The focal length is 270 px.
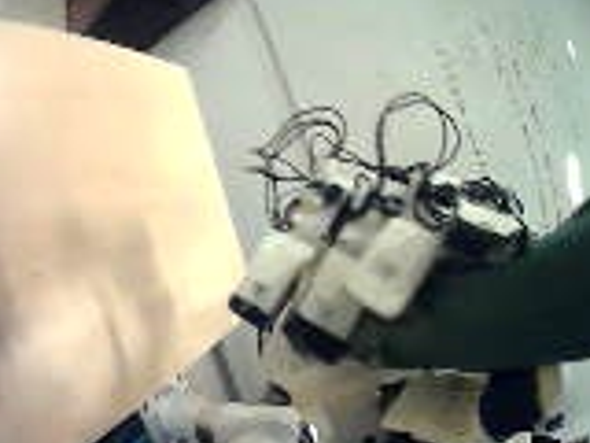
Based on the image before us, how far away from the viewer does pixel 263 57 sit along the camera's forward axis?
1.127m

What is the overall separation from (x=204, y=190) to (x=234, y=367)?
1209 mm

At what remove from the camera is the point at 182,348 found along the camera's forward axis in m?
0.506

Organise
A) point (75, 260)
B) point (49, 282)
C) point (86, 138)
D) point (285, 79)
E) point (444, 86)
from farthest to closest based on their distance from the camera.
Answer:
1. point (285, 79)
2. point (444, 86)
3. point (86, 138)
4. point (75, 260)
5. point (49, 282)

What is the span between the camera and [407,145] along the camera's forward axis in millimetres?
1014

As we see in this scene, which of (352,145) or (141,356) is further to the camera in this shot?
(352,145)

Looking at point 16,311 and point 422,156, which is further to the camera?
point 422,156

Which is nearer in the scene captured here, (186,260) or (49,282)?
(49,282)

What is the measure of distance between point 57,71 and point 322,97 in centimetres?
93.9

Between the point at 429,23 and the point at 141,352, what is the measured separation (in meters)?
1.381

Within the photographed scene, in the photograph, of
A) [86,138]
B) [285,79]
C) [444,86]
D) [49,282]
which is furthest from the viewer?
[285,79]

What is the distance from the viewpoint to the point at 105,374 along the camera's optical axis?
336mm

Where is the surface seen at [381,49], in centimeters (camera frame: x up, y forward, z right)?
(66.5, 98.1, 36.1)

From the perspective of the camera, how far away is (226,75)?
3.919 ft

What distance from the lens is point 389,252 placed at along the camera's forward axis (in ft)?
0.243

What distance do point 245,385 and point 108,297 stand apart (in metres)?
1.372

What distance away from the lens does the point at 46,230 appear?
0.307 metres

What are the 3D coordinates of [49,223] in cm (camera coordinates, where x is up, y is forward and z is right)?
(0.2, 31.4, -36.8)

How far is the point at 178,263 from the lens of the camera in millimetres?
559

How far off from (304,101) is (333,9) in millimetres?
426

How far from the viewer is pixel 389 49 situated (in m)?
0.973

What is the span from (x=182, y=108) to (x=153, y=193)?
1.003ft

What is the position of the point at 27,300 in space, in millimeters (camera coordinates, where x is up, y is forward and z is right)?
(-109, 256, -362)
